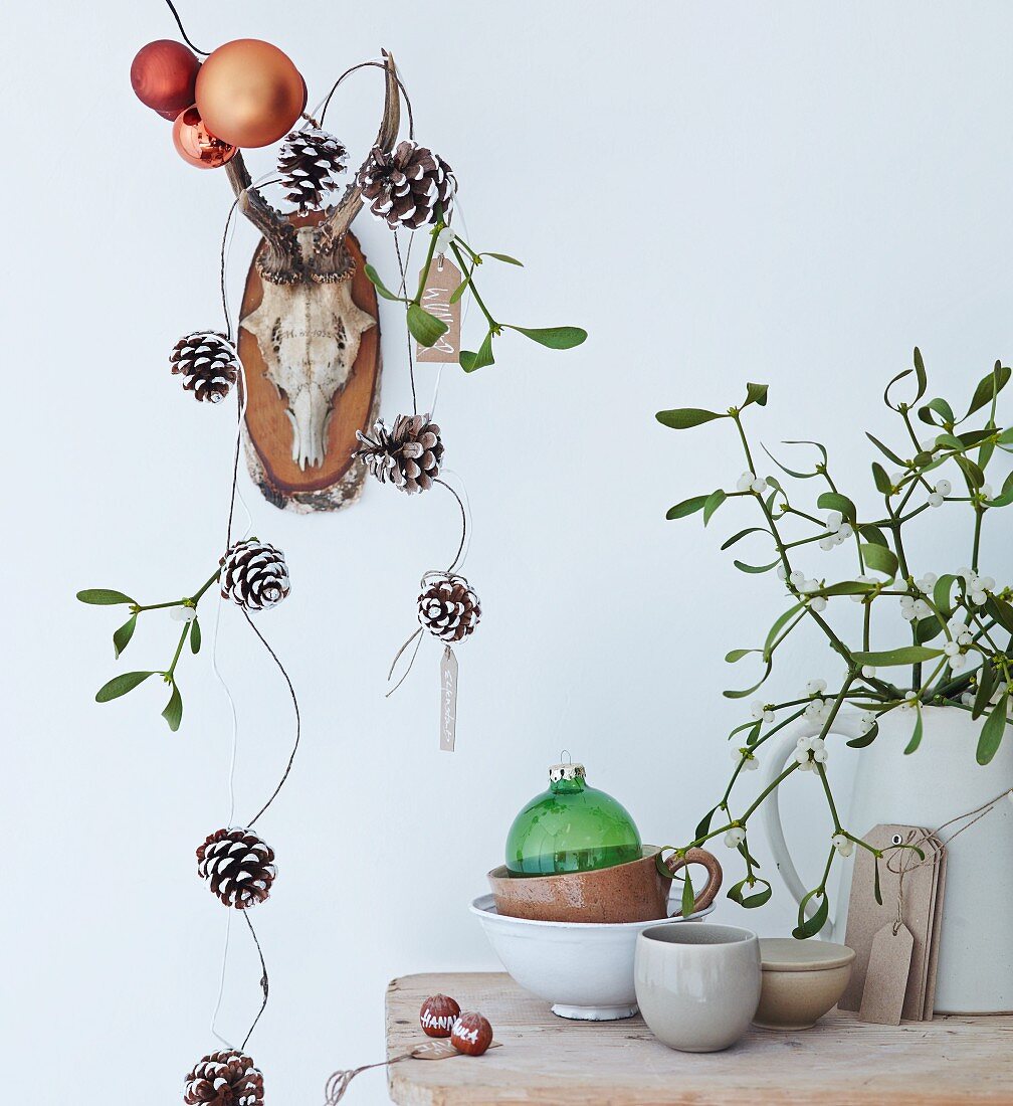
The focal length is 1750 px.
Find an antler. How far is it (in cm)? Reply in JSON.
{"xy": [354, 191], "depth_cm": 131.3}
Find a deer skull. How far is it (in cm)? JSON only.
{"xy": [309, 350], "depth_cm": 136.4}
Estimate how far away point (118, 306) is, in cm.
139.1
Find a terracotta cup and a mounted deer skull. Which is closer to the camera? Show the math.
Terracotta cup: at (602, 892), depth ≈ 119.3 cm
Mounted deer skull: at (310, 338), depth ≈ 136.4 cm
Comparison: 119.3 < 136.4
Closer to the camera: terracotta cup
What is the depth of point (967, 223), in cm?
143.4
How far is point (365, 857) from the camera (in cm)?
138.2
